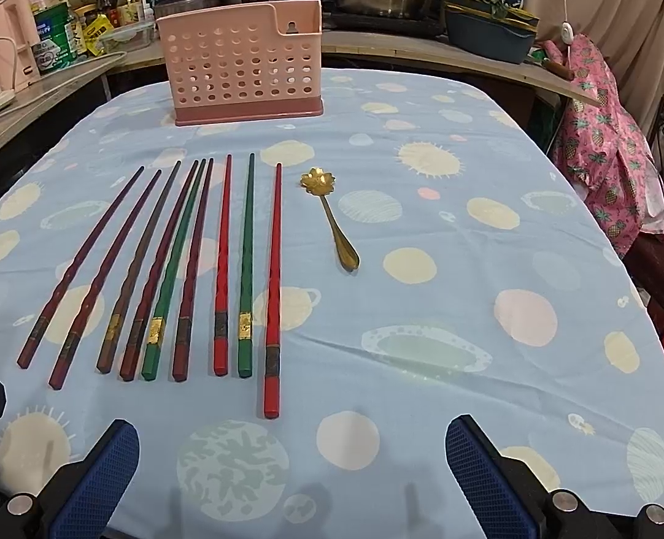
In terms of depth, which comes first from the camera: the surface at (283, 225) or the surface at (107, 30)? -> surface at (283, 225)
Give me the difference in range between the surface at (297, 275) and the surface at (102, 380), the first being farther. Report lengths in cm. Roughly is fine. Leave out the unit. -> 6
Please estimate how far the surface at (283, 225) lies from the surface at (435, 261). Report lengths in cm. Roughly is fine. Leave out the unit. -> 11
Judging from the image, how far is the surface at (102, 380) from the surface at (279, 3) (cm)? Roughly is fine. Leave out the unit. -> 45
Which of the surface at (123, 382) or the surface at (279, 3) is the shorter distance from the camera? -> surface at (123, 382)
Can you tell how far the surface at (435, 261) is from the camera (cm)? Roughly is fine. Leave out the unit. -> 25
What's the as-the-crow-flies distance from the surface at (107, 30) to the surface at (297, 275) (cm)? Roughly is fine. Leave out the unit. -> 114
